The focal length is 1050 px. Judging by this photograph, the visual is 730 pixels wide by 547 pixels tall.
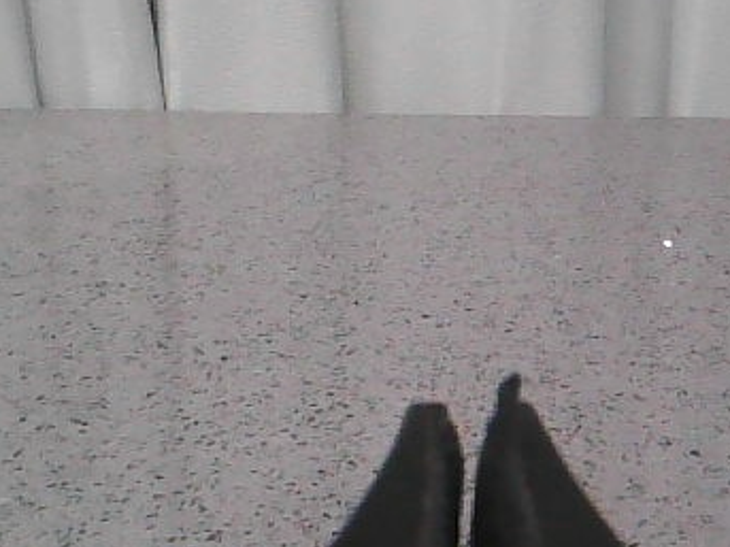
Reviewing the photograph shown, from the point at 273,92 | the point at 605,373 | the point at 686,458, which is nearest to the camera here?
the point at 686,458

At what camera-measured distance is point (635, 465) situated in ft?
0.964

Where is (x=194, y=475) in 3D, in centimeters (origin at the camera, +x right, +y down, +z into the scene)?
(-4.5, 5.4, 29.8)

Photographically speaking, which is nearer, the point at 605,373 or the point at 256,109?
the point at 605,373

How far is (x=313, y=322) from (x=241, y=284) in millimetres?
45

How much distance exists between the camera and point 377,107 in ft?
2.155

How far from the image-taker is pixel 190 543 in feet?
0.893

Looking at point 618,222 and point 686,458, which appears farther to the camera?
point 618,222

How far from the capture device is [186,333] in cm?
37.5

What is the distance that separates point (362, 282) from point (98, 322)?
0.096 metres

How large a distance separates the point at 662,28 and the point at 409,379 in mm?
377

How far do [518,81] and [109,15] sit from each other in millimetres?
241

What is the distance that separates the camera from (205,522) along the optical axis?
0.280 m

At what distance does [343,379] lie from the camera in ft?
1.119

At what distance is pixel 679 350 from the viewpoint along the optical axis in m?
0.353

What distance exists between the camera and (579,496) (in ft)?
0.301

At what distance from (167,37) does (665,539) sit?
45.6 cm

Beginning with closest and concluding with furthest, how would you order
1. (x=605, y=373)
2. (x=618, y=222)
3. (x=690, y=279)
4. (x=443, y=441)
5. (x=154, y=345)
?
(x=443, y=441) → (x=605, y=373) → (x=154, y=345) → (x=690, y=279) → (x=618, y=222)

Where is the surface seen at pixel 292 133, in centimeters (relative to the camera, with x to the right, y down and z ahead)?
(-4.1, -7.9, 59.3)

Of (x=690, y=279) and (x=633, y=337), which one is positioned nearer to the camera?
(x=633, y=337)

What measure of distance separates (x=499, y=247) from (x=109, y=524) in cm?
20.9

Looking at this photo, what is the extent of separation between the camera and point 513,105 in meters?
0.622

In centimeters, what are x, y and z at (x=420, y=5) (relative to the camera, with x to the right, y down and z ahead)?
(3.3, -16.3, 62.6)
